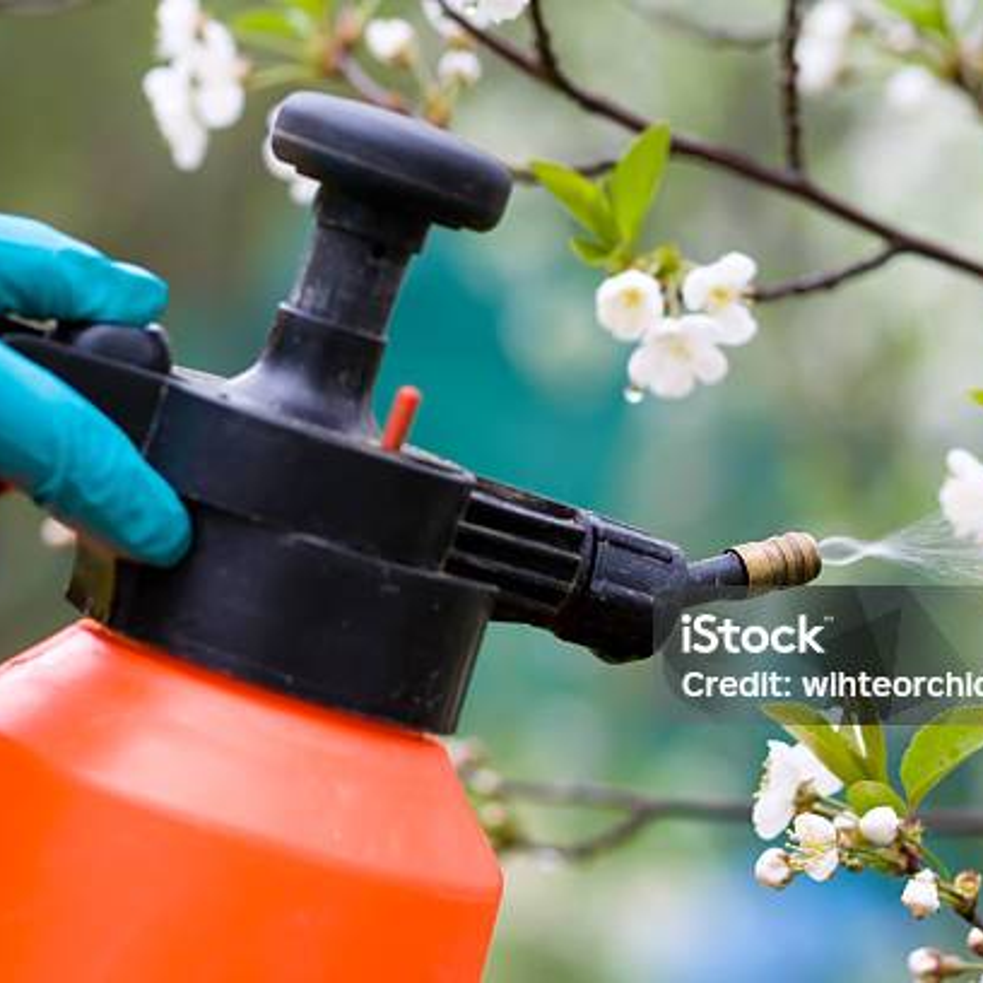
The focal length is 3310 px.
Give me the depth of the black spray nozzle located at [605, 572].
Approximately 0.768 meters.
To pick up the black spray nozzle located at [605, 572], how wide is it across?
It measures about 0.031 meters.
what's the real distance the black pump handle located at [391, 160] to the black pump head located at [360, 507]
They're about 0.076 meters apart.
